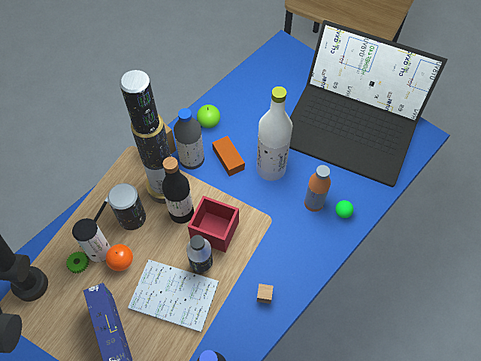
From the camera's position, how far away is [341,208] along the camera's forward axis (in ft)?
3.820

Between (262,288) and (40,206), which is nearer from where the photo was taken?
(262,288)

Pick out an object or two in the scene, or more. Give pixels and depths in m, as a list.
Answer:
- bottle [318,189]: 1.107 m
- ball [344,209]: 1.162 m

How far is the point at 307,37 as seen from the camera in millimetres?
2437

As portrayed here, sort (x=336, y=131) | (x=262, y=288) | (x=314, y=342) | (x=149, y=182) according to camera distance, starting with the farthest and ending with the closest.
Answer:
(x=314, y=342) → (x=336, y=131) → (x=149, y=182) → (x=262, y=288)

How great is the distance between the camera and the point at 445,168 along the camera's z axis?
2.069m

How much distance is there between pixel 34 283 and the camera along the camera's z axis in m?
1.072

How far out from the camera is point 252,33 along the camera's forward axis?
2.452m

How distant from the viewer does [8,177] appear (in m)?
2.045

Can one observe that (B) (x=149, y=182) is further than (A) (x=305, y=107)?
No

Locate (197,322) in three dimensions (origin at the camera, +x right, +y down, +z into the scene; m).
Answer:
(-0.093, 0.306, 1.061)

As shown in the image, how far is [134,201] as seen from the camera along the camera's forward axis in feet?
3.553

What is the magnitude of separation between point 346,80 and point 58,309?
0.915m

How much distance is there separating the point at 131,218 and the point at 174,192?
139 millimetres

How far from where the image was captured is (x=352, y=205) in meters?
1.211

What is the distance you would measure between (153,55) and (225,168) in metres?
1.328

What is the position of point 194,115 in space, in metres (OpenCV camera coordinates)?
(-0.127, -0.178, 1.346)

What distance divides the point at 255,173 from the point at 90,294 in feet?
1.620
